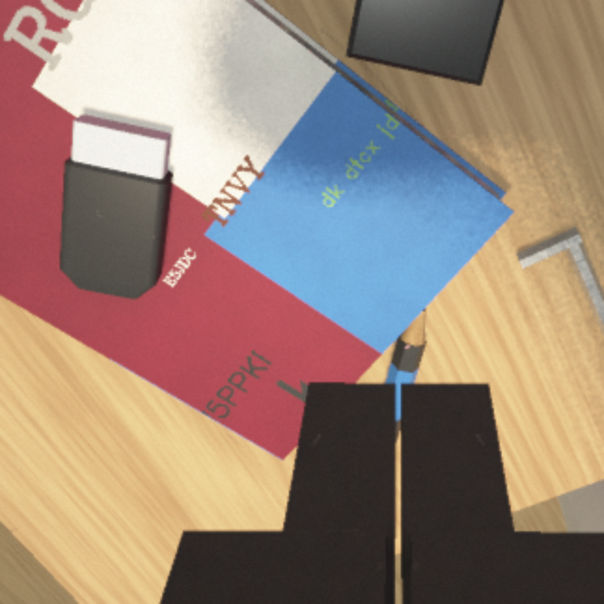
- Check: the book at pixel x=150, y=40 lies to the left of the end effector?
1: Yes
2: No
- 1: Yes
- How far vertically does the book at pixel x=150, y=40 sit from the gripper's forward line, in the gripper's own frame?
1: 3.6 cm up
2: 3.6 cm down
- 1: 3.6 cm up
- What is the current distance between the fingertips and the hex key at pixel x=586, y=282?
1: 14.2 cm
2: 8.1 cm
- 1: 14.2 cm
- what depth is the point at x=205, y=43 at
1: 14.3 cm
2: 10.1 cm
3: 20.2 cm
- 3: 20.2 cm
